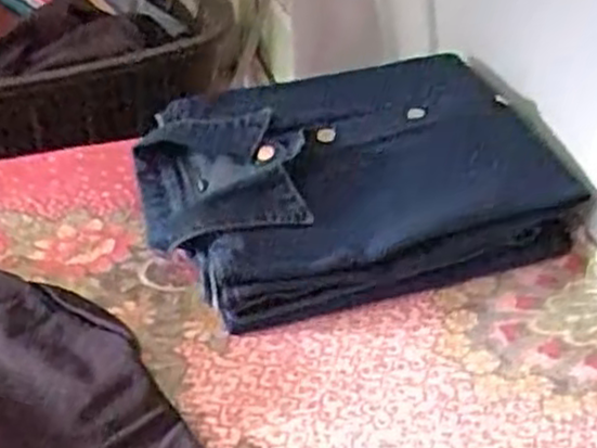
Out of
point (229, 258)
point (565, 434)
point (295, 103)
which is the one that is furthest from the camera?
point (295, 103)

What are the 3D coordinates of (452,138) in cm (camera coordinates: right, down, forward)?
(14.3, -8.0, 76.9)

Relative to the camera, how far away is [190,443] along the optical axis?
60.5 centimetres

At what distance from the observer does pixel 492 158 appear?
0.754 m

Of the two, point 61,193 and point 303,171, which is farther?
point 61,193

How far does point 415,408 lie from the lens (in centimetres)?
65.2

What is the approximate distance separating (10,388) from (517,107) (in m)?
0.523

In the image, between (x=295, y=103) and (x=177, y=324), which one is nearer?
(x=177, y=324)

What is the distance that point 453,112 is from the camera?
2.582ft

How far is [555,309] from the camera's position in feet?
2.379

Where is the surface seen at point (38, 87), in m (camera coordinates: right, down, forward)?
(-0.310, -0.163, 0.965)

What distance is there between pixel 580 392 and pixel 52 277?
1.525ft

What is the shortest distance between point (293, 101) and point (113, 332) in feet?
0.981

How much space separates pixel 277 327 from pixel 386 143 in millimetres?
197

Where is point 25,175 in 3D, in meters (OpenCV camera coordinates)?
(-0.292, -0.052, 0.864)

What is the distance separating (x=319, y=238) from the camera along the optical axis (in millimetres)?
709

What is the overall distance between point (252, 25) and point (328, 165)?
876mm

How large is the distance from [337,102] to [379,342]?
0.241 meters

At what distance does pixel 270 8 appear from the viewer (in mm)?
1574

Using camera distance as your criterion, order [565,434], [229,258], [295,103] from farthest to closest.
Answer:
[295,103]
[229,258]
[565,434]

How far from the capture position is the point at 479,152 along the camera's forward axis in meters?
0.754

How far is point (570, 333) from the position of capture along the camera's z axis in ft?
2.311

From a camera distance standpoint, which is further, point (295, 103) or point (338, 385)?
point (295, 103)
